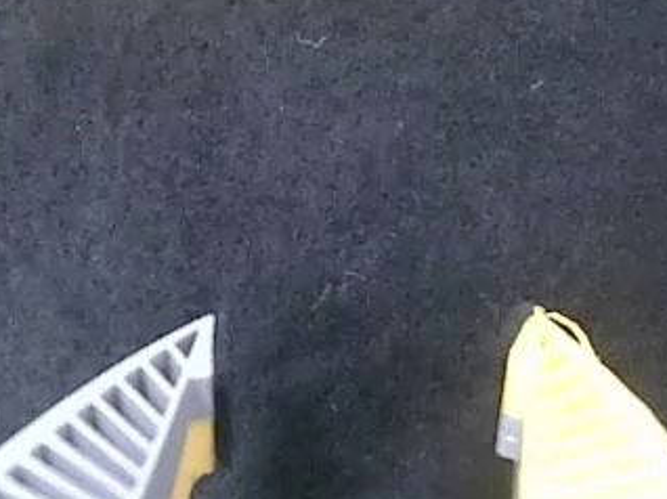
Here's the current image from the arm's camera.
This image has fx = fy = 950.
Question: I'm wondering how far the spot at pixel (x=630, y=349) is from the spot at pixel (x=508, y=344). Report lengths in m. Return JSON.
Answer: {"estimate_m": 0.017}

Question: I want to know how far the spot at pixel (x=181, y=422) is from the camera. Report lengths in m. Return JSON.
Answer: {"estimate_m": 0.110}

Question: How far back is the spot at pixel (x=380, y=227) relative to the spot at pixel (x=538, y=449), as seen by the camera (m)? Return JSON.
Answer: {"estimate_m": 0.031}

Question: Looking at this photo, what's the depth of the spot at pixel (x=630, y=349) (m)? Return JSON.
Answer: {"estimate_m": 0.139}

Question: Looking at this photo, what's the depth of the spot at pixel (x=141, y=57) (m)? Return JSON.
Answer: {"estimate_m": 0.140}

